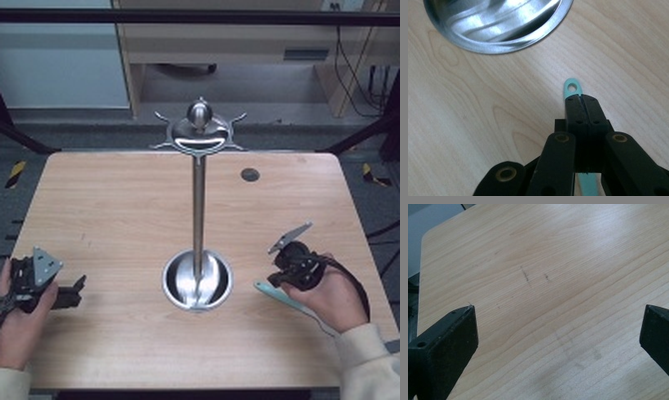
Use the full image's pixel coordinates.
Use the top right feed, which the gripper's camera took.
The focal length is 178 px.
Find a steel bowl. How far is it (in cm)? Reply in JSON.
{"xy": [498, 25], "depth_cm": 16.1}
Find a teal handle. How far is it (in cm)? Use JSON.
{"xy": [573, 88], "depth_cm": 15.4}
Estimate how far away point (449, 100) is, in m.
0.153
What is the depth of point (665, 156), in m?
0.142
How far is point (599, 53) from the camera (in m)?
0.158
